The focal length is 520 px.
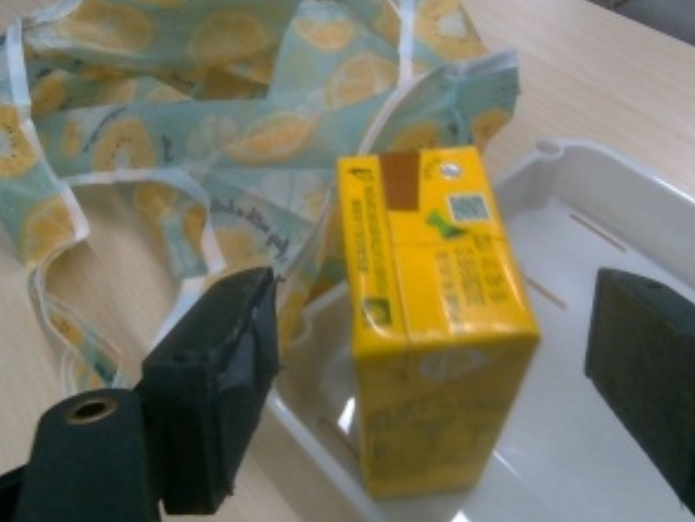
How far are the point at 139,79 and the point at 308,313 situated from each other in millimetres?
209

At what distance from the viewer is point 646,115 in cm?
34.2

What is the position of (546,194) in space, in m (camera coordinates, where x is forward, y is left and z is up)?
(0.273, -0.108, 0.036)

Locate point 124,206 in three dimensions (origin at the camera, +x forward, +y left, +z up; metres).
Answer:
(0.292, 0.122, 0.030)

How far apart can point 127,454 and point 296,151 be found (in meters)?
0.152

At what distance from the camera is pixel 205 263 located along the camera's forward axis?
20.6 centimetres

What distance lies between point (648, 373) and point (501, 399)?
55 mm

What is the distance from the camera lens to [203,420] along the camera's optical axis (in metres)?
0.069

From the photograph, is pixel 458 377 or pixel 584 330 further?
pixel 584 330

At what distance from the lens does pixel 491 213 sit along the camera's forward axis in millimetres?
128

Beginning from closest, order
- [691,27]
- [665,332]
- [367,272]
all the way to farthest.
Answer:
[665,332]
[367,272]
[691,27]

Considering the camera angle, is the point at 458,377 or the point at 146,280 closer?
the point at 458,377

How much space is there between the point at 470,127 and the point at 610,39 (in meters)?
0.299

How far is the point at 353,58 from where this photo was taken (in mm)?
237

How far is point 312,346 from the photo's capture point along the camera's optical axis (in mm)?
206

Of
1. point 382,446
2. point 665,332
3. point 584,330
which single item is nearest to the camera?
point 665,332

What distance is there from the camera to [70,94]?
1.043 feet

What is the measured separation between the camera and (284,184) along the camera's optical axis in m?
0.198

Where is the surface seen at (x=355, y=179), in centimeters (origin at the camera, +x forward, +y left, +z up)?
(13.7, -0.2, 2.1)

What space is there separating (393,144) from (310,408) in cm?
11.2

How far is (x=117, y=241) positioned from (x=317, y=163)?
138mm

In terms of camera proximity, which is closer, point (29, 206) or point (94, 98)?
point (29, 206)

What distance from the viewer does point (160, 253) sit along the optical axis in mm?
270
